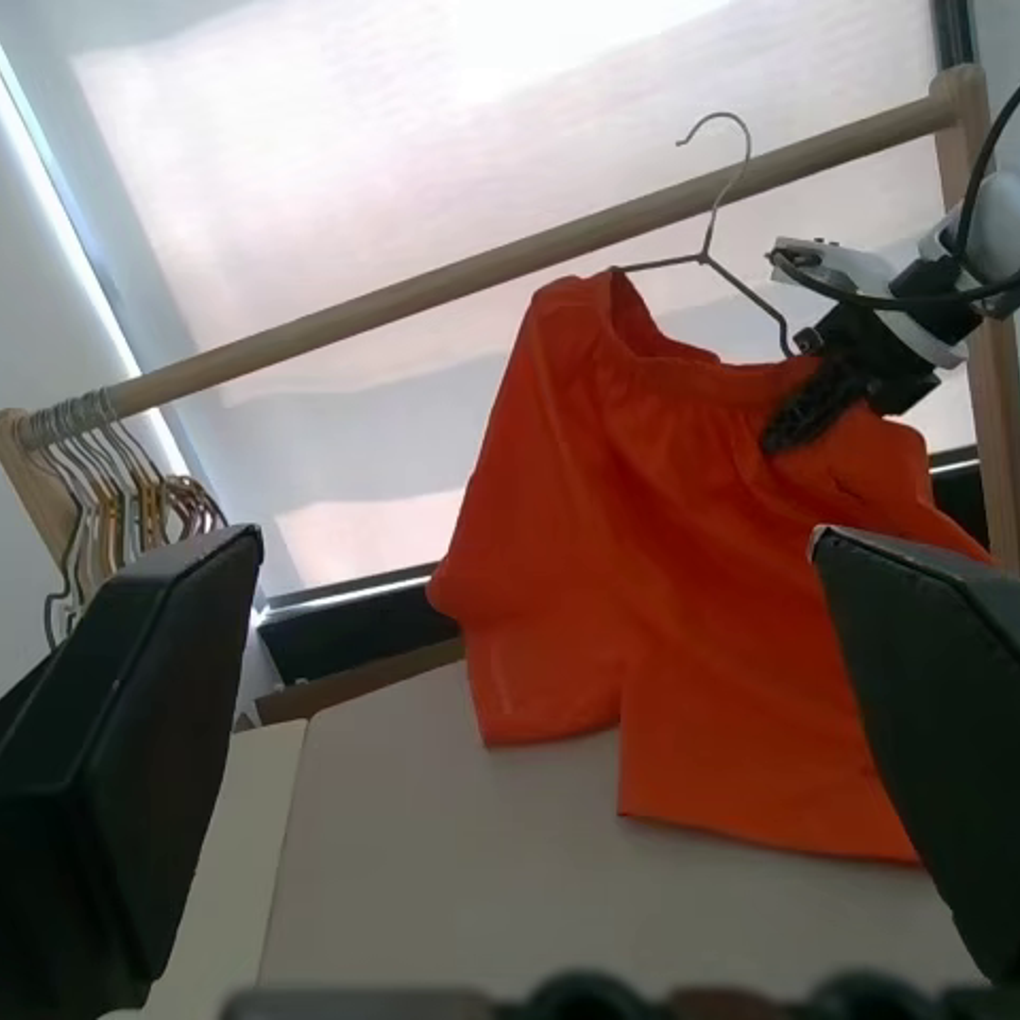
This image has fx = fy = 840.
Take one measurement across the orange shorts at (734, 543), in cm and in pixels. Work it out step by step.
Real size ~ 29.0 cm
Edges: (639, 814), (800, 359)
Size in pixels = sqrt((800 - 639)**2 + (814 - 359)**2) = 483 px
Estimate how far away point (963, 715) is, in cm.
7.6
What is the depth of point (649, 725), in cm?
52.4
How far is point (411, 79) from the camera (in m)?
1.360
